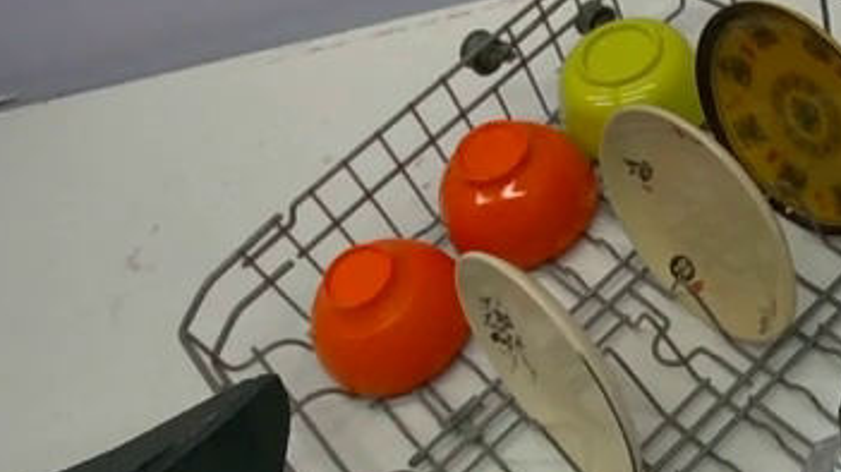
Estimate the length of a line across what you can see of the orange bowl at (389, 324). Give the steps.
True span ≈ 9.6 cm
Edges: (370, 242), (403, 392)
Apparent span = √((403 − 370)² + (392 − 242)²) = 154 px
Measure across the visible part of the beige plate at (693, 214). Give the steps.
True span ≈ 14.5 cm
Edges: (614, 118), (782, 327)
Apparent span = √((782 − 614)² + (327 − 118)²) = 268 px
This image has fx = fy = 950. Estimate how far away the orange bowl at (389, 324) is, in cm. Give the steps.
Depth = focal length × true span ÷ apparent span = 950 × 9.6 ÷ 154 = 59.2 cm
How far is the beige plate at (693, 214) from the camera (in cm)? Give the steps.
Depth = focal length × true span ÷ apparent span = 950 × 14.5 ÷ 268 = 51.4 cm
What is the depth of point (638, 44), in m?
0.635
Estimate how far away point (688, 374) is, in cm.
54.7
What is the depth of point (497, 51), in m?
0.653
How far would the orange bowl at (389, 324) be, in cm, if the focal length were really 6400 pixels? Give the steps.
Depth = focal length × true span ÷ apparent span = 6400 × 9.6 ÷ 154 = 399.0 cm
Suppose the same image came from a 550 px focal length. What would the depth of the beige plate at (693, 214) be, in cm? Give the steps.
Depth = focal length × true span ÷ apparent span = 550 × 14.5 ÷ 268 = 29.8 cm
